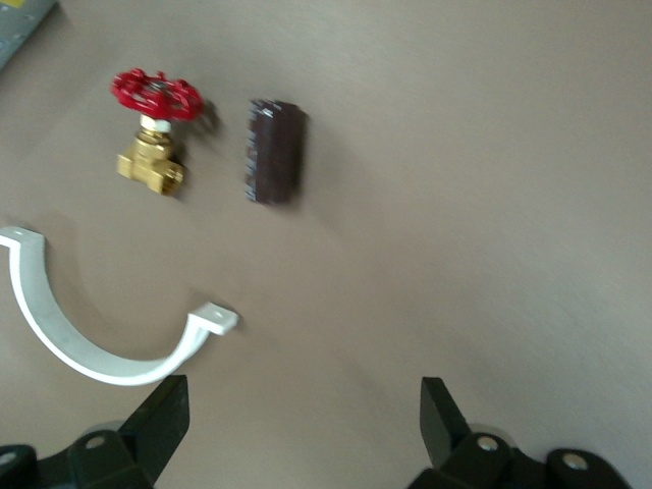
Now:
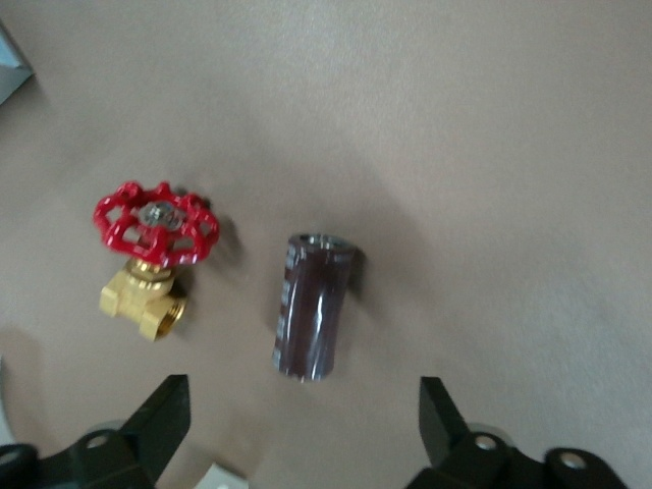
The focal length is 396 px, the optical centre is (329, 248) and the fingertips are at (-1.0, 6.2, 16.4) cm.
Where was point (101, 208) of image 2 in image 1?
[116, 82]
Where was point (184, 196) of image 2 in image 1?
[176, 80]
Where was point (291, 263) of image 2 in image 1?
[253, 116]
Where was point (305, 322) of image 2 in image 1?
[267, 159]
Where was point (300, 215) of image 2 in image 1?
[260, 93]
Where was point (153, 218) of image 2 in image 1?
[154, 89]
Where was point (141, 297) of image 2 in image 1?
[148, 158]
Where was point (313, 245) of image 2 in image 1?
[268, 103]
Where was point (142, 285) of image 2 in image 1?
[148, 147]
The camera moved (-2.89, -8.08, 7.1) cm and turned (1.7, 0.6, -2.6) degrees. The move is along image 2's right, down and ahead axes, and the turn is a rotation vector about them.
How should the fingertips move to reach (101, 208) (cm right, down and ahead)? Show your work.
In image 1: (116, 82)
Lens distortion: small
With the camera's turn undone = (116, 82) rotated by (-1.7, -0.6, 2.6) degrees = (121, 85)
Shift in y = 85 - 208 = -123 px
Pixels from centre = 85 - 248 = -163 px
Depth = (focal length × move down - pixels from centre × move ahead) / shift = (396 × (-8.08) - (-163) × 7.1) / (-123) = (-3199.68 - (-1157.3)) / (-123) = -2042.38 / (-123) = 16.6 cm
Right of the camera = (x - centre x) × depth / focal length = (101 - 329) × 16.6 / 396 = -9.6 cm
Down from the camera = (y - centre y) × depth / focal length = (208 - 248) × 16.6 / 396 = -1.7 cm
From the fingertips = (right, down, depth) - fingertips = (-9.6, -1.7, 16.6) - (-1.0, 6.2, 16.4) = (-8.6, -7.9, 0.2) cm
Between the fingers? no
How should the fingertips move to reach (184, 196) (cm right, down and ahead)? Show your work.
In image 1: (176, 80)
Lens distortion: small
With the camera's turn undone = (176, 80) rotated by (-1.7, -0.6, 2.6) degrees = (181, 86)
Shift in y = 86 - 196 = -110 px
Pixels from centre = 86 - 248 = -162 px
Depth = (focal length × move down - pixels from centre × move ahead) / shift = (396 × (-8.08) - (-162) × 7.1) / (-110) = (-3199.68 - (-1150.2)) / (-110) = -2049.48 / (-110) = 18.6 cm
Right of the camera = (x - centre x) × depth / focal length = (184 - 329) × 18.6 / 396 = -6.8 cm
Down from the camera = (y - centre y) × depth / focal length = (196 - 248) × 18.6 / 396 = -2.4 cm
From the fingertips = (right, down, depth) - fingertips = (-6.8, -2.4, 18.6) - (-1.0, 6.2, 16.4) = (-5.8, -8.6, 2.2) cm
Between the fingers? no
